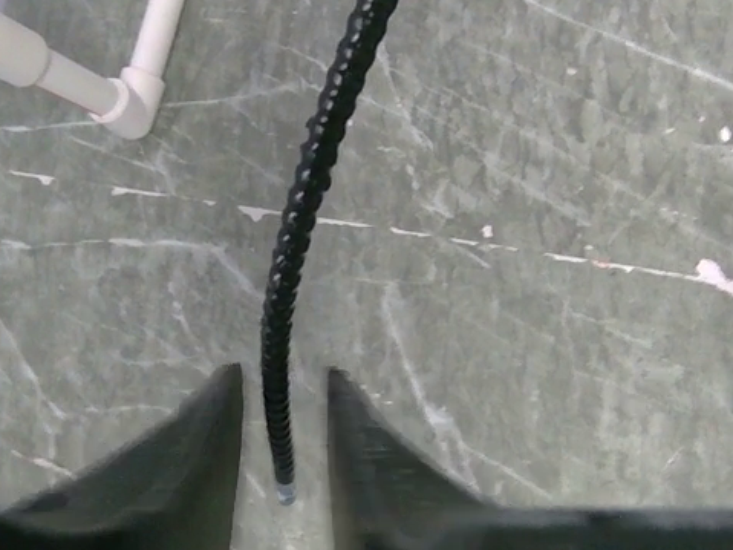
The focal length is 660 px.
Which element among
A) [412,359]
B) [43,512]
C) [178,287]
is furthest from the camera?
[178,287]

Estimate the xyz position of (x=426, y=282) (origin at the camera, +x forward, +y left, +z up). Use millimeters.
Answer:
(433, -38, -5)

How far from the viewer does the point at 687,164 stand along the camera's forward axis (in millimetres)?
402

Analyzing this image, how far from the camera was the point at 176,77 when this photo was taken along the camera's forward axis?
506 mm

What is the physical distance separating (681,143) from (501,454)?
0.212 meters

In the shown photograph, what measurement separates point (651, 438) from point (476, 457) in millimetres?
99

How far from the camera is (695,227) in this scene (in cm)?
39.6

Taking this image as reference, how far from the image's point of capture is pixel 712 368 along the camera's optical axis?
384 millimetres

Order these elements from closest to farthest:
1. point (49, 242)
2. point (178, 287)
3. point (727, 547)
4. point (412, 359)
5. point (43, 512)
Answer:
point (727, 547) < point (43, 512) < point (412, 359) < point (178, 287) < point (49, 242)

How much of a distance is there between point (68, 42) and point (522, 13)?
0.365m

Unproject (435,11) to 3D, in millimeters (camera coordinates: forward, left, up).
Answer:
(457, -45, 177)

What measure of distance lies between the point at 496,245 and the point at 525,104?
0.091 metres

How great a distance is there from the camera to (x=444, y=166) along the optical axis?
440mm

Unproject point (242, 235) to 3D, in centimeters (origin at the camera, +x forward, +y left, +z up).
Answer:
(47.3, 9.0, 2.8)

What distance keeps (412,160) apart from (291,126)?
0.305ft

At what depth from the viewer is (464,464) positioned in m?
0.411

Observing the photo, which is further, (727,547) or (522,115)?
(522,115)

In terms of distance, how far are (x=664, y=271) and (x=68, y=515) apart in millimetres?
389

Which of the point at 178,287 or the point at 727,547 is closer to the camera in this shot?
the point at 727,547

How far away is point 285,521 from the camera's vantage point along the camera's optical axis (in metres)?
0.436

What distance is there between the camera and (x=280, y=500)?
17.19 inches

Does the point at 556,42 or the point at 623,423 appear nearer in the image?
the point at 623,423

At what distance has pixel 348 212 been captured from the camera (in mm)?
453
